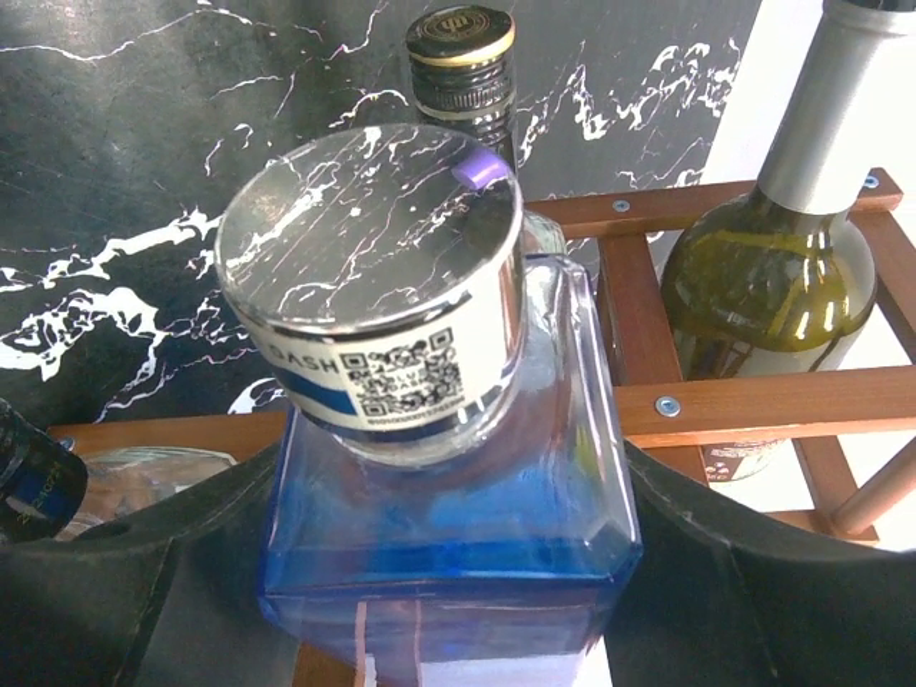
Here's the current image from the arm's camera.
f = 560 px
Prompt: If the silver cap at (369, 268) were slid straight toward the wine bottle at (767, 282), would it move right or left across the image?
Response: right

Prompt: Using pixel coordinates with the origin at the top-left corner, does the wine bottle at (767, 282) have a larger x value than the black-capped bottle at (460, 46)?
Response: yes

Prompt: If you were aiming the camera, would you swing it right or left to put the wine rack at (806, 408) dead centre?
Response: right

